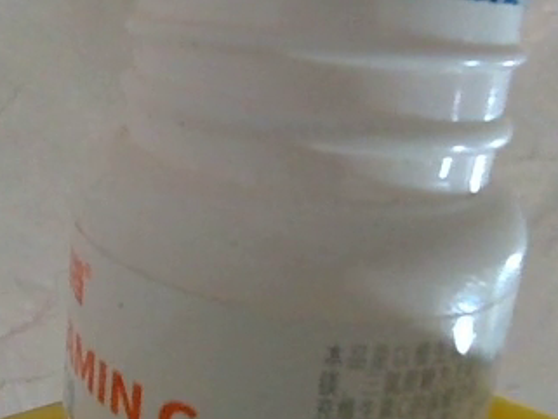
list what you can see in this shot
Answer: A white bottle with printed text, a pale background surface, and something yellow along the bottom edge.
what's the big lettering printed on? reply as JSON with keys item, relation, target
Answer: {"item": "big lettering", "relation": "on", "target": "white bottle"}
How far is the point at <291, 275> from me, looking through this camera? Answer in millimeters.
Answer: 59 mm
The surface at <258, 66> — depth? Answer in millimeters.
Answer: 59 mm
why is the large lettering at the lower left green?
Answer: It's not green, it's orange-red.
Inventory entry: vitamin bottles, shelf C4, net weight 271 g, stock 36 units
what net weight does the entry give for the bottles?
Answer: 271 g
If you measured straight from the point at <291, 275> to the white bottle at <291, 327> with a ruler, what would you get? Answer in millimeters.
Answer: 5 mm
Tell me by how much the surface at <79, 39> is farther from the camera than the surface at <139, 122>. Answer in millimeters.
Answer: 56 mm
